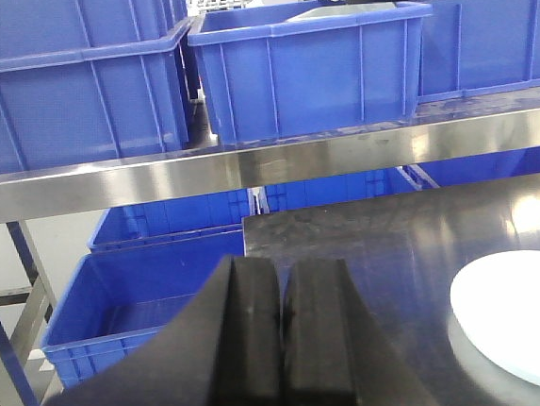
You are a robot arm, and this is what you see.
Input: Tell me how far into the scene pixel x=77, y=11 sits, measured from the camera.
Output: About 59.6 cm
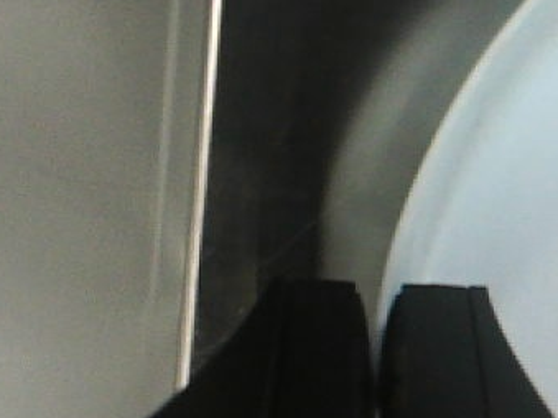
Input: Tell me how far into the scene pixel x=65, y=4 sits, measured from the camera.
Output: About 85.1 cm
